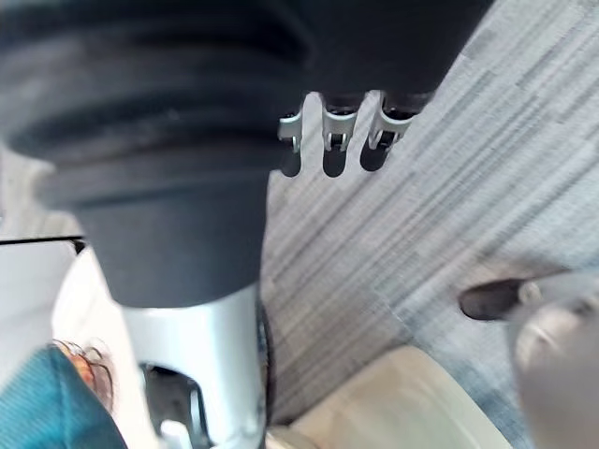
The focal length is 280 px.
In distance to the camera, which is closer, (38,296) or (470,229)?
(470,229)

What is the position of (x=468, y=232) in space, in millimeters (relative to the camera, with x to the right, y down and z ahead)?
(332, -4, 531)

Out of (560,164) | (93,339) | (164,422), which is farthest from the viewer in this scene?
(93,339)

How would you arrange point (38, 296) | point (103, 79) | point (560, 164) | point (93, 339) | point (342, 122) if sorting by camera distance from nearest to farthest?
1. point (103, 79)
2. point (342, 122)
3. point (560, 164)
4. point (93, 339)
5. point (38, 296)

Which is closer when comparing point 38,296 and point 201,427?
point 201,427

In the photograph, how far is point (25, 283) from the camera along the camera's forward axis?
103.5 centimetres

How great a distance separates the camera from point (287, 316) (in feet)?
2.262

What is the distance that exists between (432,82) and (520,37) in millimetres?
692

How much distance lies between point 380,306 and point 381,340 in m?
0.069

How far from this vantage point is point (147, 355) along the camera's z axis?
69 mm

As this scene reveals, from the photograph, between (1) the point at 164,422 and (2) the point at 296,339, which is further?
(2) the point at 296,339

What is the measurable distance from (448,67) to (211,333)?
0.090m

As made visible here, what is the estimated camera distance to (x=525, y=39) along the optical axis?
52.9 centimetres

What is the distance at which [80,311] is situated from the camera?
66.0 cm

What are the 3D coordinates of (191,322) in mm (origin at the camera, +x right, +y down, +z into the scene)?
(-22, 19, 61)

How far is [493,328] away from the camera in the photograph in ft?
1.614

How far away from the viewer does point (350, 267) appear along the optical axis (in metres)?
0.630

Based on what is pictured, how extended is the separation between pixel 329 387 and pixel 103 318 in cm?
51.0

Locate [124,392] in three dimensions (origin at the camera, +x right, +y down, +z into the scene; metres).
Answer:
(-0.314, 0.296, 0.525)

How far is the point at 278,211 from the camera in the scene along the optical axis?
75.3 cm

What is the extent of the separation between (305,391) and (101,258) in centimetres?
67.5

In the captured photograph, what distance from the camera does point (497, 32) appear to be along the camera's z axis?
0.555m

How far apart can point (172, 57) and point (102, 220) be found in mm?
33
